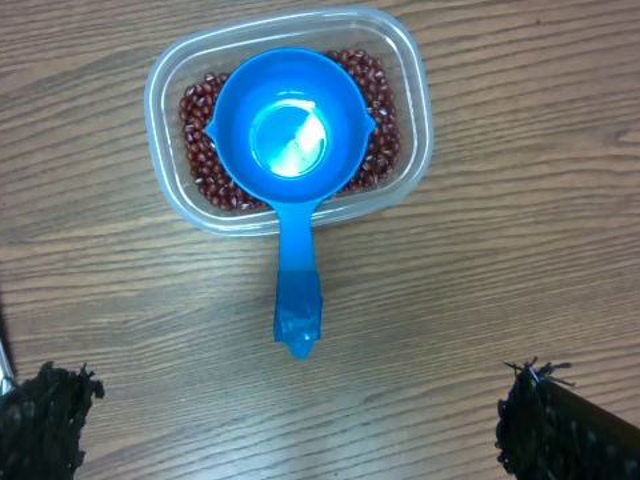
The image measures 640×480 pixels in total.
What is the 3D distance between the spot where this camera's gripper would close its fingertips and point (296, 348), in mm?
152

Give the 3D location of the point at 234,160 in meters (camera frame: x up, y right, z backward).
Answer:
(0.046, -0.049, -0.246)

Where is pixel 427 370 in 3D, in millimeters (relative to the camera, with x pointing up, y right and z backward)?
(-100, 82, -335)

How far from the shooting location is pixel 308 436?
33.3 cm

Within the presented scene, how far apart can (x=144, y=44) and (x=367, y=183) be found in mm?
186

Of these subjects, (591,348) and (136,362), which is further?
(591,348)

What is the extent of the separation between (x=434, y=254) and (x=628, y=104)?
18.3 centimetres

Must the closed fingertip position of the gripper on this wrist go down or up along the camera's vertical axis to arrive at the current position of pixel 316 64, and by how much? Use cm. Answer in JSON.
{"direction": "up", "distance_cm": 13.2}

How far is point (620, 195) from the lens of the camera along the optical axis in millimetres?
335

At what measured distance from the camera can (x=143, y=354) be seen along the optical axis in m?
0.317

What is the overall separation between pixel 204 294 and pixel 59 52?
0.655ft

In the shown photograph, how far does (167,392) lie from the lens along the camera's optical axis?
1.054 feet

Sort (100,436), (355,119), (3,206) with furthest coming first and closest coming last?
1. (100,436)
2. (3,206)
3. (355,119)

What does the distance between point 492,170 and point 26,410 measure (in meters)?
0.321

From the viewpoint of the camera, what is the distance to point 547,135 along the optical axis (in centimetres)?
32.7

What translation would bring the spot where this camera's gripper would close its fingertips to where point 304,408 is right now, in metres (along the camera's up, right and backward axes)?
(-0.095, -0.007, -0.236)

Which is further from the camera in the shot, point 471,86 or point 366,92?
point 471,86

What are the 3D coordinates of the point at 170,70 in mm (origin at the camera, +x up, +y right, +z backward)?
(94, -83, -234)

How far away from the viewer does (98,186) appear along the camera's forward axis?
0.304m

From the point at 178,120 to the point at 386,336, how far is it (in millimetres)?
212

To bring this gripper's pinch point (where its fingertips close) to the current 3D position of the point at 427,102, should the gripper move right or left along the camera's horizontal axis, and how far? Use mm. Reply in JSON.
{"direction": "right", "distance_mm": 66}

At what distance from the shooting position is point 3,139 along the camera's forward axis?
0.296 m

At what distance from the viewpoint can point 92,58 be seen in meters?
0.296

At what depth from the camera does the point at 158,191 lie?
0.307 meters

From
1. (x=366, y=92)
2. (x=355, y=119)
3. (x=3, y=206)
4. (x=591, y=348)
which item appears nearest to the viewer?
(x=355, y=119)

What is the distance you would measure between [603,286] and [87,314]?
15.41 inches

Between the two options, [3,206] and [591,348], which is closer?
[3,206]
